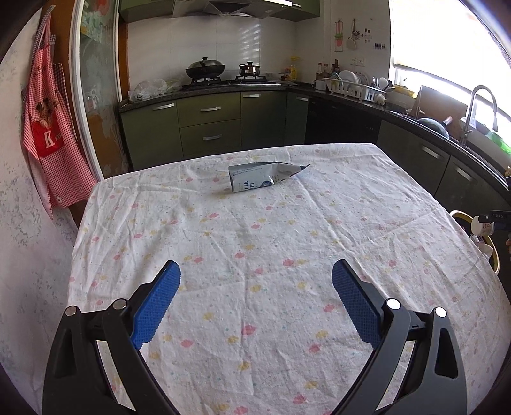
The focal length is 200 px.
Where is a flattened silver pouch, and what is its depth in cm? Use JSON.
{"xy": [262, 177], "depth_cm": 28.1}
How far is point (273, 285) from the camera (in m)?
0.164
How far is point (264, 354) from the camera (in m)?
0.116
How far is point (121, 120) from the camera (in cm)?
101.4
